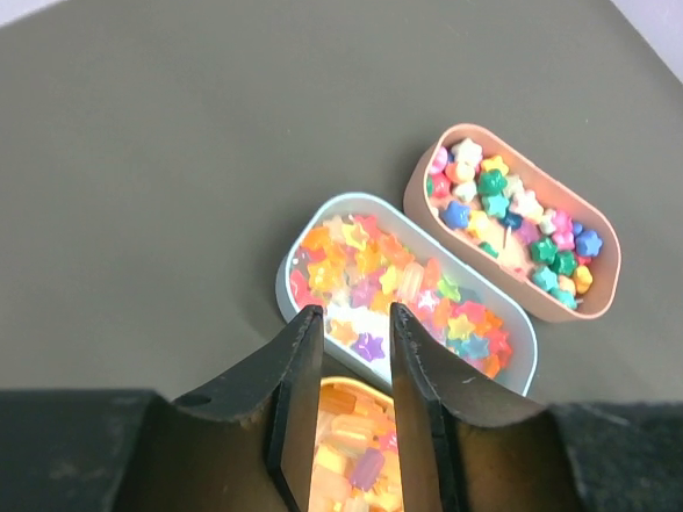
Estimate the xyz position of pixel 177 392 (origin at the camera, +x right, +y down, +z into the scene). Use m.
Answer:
(-0.100, 0.083, 0.276)

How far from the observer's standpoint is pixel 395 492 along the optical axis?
29.7 centimetres

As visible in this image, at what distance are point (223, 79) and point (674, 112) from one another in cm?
53.1

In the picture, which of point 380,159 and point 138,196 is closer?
point 138,196

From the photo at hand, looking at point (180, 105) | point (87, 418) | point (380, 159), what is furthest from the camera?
point (380, 159)

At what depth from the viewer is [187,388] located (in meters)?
0.279

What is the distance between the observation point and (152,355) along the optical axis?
0.909 feet

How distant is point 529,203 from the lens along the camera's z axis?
1.228ft

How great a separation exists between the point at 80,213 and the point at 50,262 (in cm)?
3.5

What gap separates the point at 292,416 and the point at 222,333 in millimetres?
226

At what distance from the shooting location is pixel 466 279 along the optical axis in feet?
1.090

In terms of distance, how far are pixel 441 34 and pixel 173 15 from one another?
244 mm

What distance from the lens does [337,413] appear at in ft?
0.909

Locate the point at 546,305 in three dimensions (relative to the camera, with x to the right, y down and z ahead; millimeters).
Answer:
(160, 39, 350)

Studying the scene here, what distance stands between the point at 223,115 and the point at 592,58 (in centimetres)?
43.0

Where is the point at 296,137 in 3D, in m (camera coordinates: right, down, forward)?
(-0.034, -0.091, 0.350)

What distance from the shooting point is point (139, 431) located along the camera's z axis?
3.4 cm

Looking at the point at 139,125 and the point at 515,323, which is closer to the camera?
the point at 139,125

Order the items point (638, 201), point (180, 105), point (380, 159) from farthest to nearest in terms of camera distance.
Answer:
point (638, 201)
point (380, 159)
point (180, 105)

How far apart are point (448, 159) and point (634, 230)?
0.235m

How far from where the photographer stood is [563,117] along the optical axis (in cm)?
46.4

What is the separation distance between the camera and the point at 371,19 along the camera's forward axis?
1.340 feet

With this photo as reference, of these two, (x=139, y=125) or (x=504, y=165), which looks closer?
(x=139, y=125)
